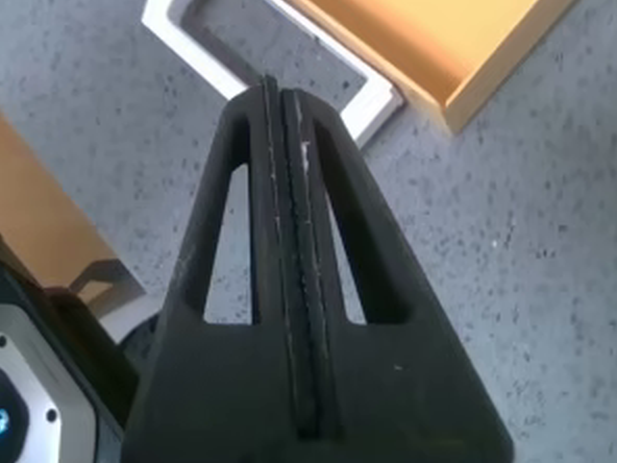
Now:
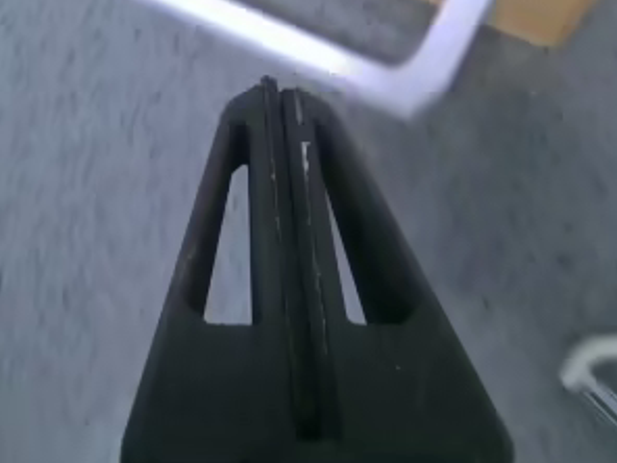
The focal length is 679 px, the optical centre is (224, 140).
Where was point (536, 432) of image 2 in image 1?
[608, 136]
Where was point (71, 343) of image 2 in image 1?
[262, 25]
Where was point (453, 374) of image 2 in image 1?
on the gripper
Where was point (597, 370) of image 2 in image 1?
out of view
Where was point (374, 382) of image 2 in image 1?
on the gripper
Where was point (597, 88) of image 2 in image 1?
out of view
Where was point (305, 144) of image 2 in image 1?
on the gripper
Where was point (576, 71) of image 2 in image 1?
out of view
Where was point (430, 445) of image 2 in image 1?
on the gripper
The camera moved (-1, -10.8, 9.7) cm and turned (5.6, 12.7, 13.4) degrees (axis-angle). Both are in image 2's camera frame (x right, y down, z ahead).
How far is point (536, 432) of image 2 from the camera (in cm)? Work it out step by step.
Match in image 1: (608, 136)
Lens distortion: small
Corrected for the turn = (608, 136) rotated by (-5.6, -12.7, -13.4) degrees = (427, 135)
Disparity in y = 135 - 432 = -297 px
Pixels from centre = 135 - 140 = -5 px
Depth = (focal length * move down - pixels from centre * move ahead) / disparity = (679 * (-10.8) - (-5) * 9.7) / (-297) = (-7333.2 - (-48.5)) / (-297) = -7284.7 / (-297) = 24.5 cm
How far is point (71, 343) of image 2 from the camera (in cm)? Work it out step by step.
Match in image 1: (262, 25)
Lens distortion: small
Corrected for the turn = (262, 25) rotated by (-5.6, -12.7, -13.4) degrees = (92, 103)
Disparity in y = 103 - 343 = -240 px
Pixels from centre = 103 - 140 = -37 px
Depth = (focal length * move down - pixels from centre * move ahead) / disparity = (679 * (-10.8) - (-37) * 9.7) / (-240) = (-7333.2 - (-358.9)) / (-240) = -6974.3 / (-240) = 29.1 cm
